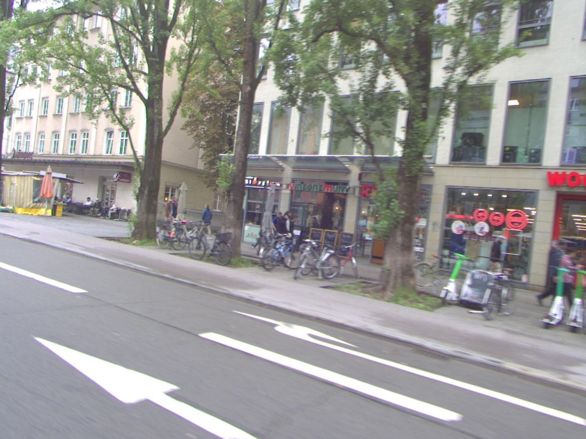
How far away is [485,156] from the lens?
15.5 m

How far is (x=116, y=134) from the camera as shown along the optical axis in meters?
30.2

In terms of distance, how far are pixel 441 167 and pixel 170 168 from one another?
65.5 ft

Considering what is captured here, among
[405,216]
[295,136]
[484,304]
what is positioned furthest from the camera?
[295,136]

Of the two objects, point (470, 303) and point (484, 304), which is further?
point (470, 303)

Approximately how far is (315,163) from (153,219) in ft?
25.8

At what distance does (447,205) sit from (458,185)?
0.88 meters

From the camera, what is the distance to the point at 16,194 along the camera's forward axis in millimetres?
24592

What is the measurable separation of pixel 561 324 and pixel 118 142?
29033 millimetres

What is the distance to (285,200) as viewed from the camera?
2085cm

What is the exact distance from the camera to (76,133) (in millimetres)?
33804

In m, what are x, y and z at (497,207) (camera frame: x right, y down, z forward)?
(9.15, -0.53, 18.07)

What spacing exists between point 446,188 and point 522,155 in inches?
113

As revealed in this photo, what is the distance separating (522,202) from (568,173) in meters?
2.45

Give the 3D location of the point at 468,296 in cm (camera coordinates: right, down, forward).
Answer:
(414, 174, 954)

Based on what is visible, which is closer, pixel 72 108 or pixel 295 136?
pixel 295 136

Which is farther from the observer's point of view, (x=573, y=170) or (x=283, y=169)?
(x=283, y=169)

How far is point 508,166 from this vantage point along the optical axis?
14.8 m

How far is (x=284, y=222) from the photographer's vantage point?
17103 mm

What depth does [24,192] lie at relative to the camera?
2497 centimetres

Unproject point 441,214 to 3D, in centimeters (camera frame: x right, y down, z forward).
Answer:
(587, -20, 1614)

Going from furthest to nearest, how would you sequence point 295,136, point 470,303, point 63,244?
point 295,136
point 63,244
point 470,303

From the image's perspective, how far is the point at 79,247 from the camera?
12858mm
